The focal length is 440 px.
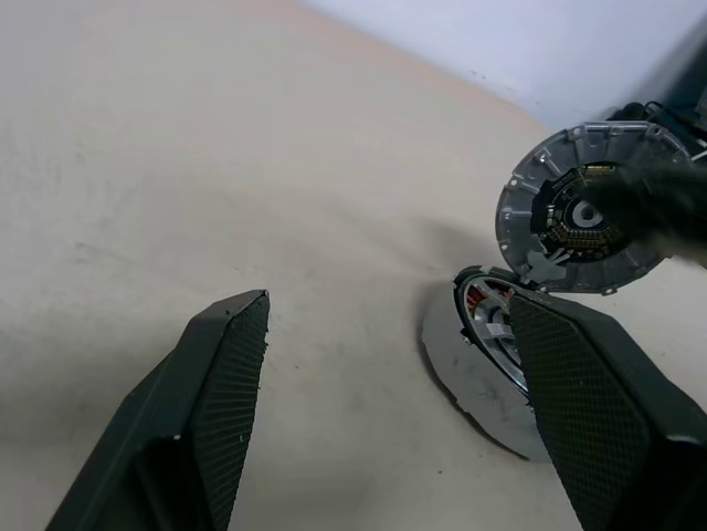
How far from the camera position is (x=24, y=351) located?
0.122 m

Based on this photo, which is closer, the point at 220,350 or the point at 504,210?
the point at 220,350

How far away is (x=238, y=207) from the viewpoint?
21.6 cm

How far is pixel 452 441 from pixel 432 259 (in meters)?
0.120

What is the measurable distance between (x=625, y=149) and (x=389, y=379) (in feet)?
0.467

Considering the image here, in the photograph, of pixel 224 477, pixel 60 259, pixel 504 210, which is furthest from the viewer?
pixel 504 210

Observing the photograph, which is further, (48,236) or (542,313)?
(48,236)

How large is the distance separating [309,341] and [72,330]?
0.080 m

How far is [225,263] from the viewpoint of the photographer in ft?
0.599

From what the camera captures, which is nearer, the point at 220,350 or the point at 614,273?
the point at 220,350

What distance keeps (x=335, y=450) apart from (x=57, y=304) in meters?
0.101

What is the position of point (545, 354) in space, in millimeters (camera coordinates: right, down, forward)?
(39, 17, 87)

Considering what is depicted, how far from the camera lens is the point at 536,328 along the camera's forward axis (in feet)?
0.303

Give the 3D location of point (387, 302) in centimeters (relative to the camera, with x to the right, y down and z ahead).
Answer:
(1.6, 1.6, 21.3)

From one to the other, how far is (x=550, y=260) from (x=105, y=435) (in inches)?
8.22

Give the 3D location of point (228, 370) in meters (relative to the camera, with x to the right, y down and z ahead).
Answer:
(-0.021, 0.017, 0.073)

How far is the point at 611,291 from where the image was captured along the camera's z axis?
0.723 ft

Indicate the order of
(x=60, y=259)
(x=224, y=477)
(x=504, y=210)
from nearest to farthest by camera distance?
(x=224, y=477)
(x=60, y=259)
(x=504, y=210)

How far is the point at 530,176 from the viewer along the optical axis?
202 mm

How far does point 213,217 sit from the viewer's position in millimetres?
201

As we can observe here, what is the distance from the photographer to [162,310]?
0.499 ft

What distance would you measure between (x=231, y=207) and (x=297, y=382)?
100 mm

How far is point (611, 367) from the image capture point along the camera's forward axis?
0.066 meters
